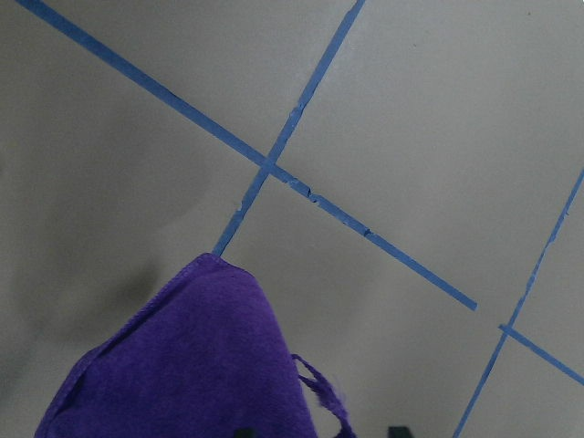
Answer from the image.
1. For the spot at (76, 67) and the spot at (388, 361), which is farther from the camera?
It's the spot at (388, 361).
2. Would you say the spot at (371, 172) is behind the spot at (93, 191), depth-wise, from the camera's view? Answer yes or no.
Yes.
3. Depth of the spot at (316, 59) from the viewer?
381 mm from the camera.
